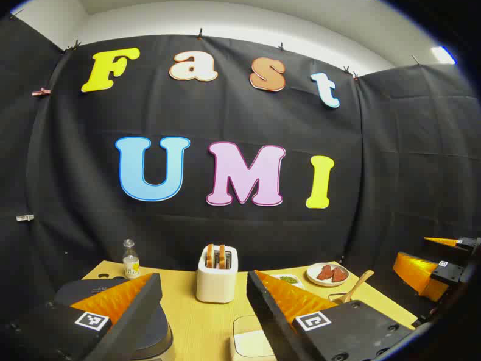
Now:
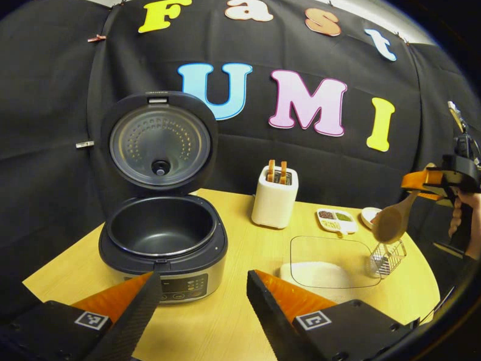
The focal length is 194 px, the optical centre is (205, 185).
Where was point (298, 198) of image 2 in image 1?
[241, 270]
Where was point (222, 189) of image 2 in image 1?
[165, 267]
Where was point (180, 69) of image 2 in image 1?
[118, 142]
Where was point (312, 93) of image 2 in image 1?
[249, 165]
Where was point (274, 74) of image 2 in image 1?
[212, 147]
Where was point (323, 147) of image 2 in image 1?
[261, 217]
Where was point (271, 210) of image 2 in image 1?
[214, 289]
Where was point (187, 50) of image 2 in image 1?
[126, 119]
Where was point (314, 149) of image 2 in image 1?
[252, 220]
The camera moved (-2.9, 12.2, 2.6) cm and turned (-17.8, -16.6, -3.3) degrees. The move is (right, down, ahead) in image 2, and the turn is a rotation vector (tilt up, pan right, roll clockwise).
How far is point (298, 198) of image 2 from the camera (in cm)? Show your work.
Same point in image 1: (241, 270)
Lens distortion: too large to triangulate
Estimated depth: about 81.9 cm
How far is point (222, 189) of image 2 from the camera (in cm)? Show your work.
Same point in image 1: (165, 267)
Lens distortion: too large to triangulate
Estimated depth: about 90.5 cm
